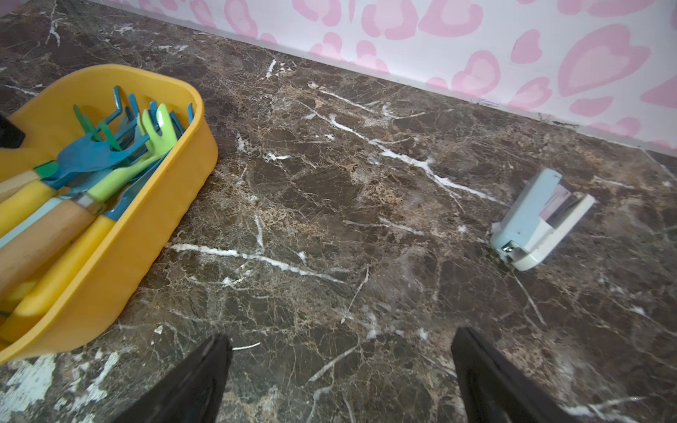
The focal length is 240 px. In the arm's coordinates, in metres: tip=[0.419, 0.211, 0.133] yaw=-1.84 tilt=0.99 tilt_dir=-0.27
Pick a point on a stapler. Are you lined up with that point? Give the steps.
Stapler: at (534, 225)
Going straight down, the gripper lands at: (340, 355)
Error right in the picture ~ 0.177 m
Error up in the picture ~ 0.099 m
Picture right, in the arm's axes = (cos(yaw), sin(yaw)) = (cos(-1.84), sin(-1.84)) = (-0.266, -0.964)
Picture up, in the arm's axes = (-sin(yaw), cos(yaw)) = (0.964, -0.266)
Move = error right * picture right + error up * picture up = 0.177 * (-0.266, -0.964) + 0.099 * (0.964, -0.266) = (0.048, -0.197) m
New position = tip + move = (0.419, 0.211) + (0.048, -0.197) = (0.467, 0.014) m
Length of the move = sqrt(0.048**2 + (-0.197)**2) = 0.203 m
Lined up (within 0.02 m)? 0.203 >= 0.02, so no
